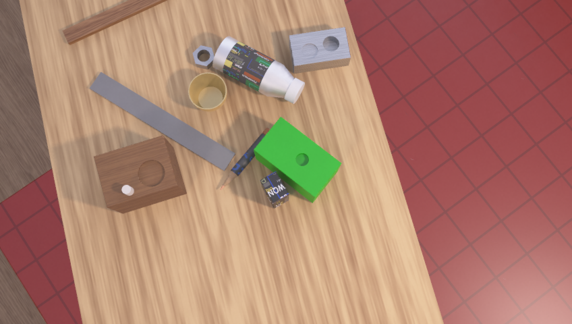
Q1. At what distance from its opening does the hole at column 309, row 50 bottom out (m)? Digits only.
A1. 0.003

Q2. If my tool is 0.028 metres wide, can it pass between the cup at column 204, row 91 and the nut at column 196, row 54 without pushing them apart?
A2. Nope

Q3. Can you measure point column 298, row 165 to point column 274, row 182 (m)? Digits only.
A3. 0.035

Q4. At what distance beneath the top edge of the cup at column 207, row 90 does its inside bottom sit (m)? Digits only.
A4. 0.031

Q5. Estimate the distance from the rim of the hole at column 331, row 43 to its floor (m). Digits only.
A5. 0.015

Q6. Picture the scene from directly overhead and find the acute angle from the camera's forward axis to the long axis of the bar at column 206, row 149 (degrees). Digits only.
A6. 58

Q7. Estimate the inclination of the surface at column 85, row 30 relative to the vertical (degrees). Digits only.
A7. 89

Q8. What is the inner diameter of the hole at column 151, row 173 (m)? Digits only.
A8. 0.031

